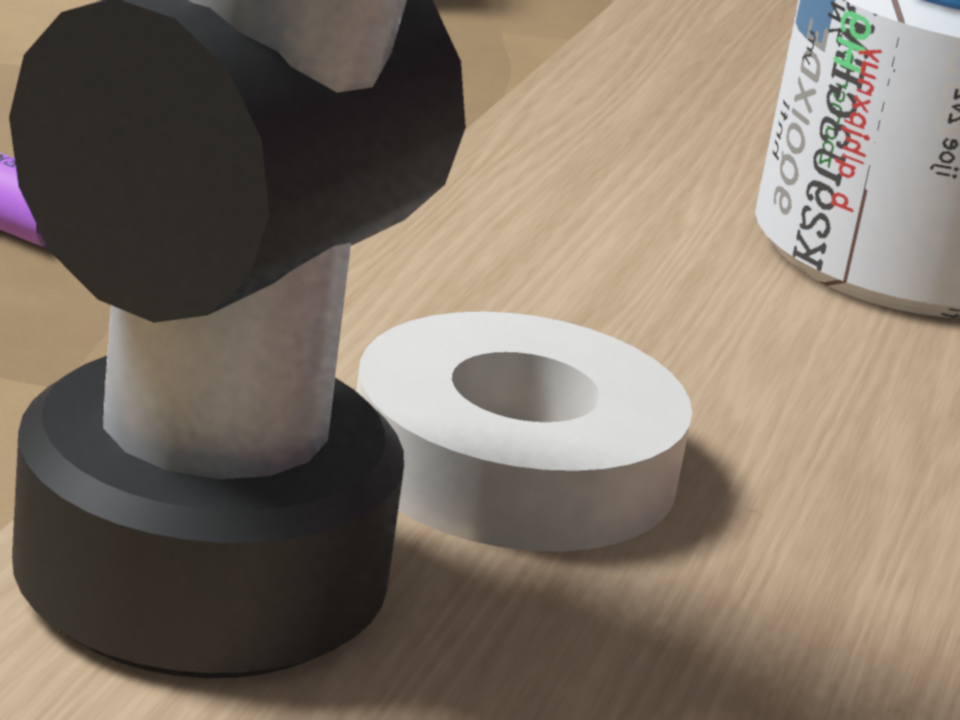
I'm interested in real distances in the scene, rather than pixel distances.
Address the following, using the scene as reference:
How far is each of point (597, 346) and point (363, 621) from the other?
112 millimetres

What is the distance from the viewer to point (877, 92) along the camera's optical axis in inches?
22.45

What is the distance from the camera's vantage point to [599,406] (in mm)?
480

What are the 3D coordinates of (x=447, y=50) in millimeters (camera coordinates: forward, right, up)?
(398, -6, 54)

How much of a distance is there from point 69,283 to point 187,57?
198 mm

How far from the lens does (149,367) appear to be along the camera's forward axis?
0.394m

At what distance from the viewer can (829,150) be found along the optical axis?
585mm

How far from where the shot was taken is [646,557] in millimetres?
465

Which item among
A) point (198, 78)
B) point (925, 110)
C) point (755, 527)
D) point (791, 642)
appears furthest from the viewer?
point (925, 110)

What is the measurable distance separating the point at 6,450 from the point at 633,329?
0.166m

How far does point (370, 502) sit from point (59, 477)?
0.180 feet

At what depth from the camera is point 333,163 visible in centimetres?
37.1

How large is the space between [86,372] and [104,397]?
10mm

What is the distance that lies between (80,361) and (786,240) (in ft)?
0.648

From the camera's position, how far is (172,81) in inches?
14.15

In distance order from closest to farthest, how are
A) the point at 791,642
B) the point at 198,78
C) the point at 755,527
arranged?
the point at 198,78 < the point at 791,642 < the point at 755,527

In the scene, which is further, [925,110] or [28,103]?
[925,110]

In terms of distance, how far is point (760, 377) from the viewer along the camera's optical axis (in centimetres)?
54.7

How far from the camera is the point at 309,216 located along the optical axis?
1.214 ft

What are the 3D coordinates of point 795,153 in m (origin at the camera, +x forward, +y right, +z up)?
(0.596, 0.083, 0.054)

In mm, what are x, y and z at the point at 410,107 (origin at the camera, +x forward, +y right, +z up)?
(388, -12, 43)

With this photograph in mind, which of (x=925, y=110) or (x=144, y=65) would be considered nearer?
(x=144, y=65)
